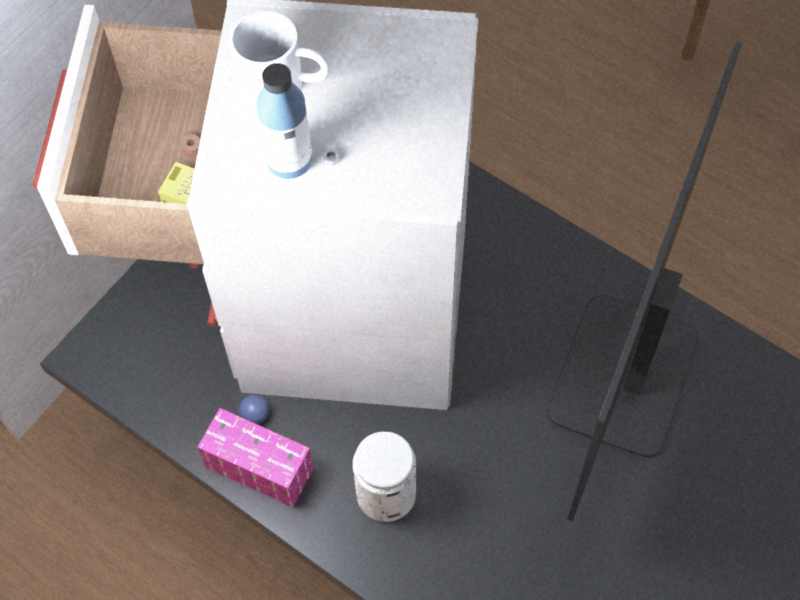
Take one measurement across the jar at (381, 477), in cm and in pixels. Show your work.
Physical span ≈ 7.9 cm
Edges: (354, 477), (415, 477)
Apparent span = 415 − 354 = 61 px
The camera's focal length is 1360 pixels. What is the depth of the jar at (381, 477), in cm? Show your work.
Distance from the camera = focal length × physical span / apparent span = 1360 × 7.9 / 61 = 176.1 cm
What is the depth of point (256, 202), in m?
1.499
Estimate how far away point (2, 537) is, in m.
2.595
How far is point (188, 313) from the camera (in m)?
2.017
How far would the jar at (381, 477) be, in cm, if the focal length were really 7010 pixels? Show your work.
Distance from the camera = focal length × physical span / apparent span = 7010 × 7.9 / 61 = 907.9 cm
